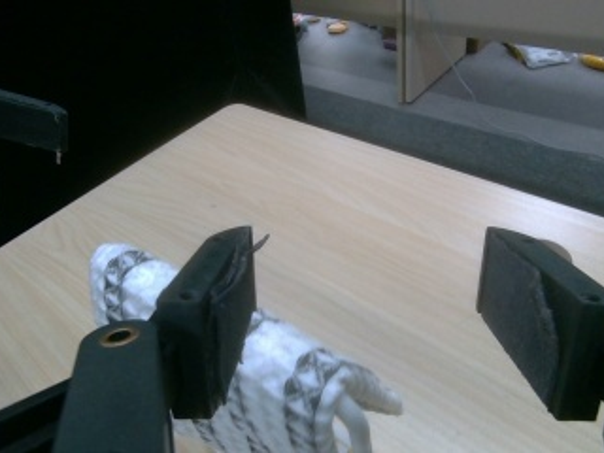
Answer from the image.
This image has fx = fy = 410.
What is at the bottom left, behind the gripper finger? It is a white woven fabric item with a dark grey pattern.
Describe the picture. A black robot gripper is open above a light wooden table with a white and grey patterned fabric item on it, and some scattered objects lie in the background.
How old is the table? The photo can't show that.
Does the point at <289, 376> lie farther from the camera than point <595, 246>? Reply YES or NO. NO
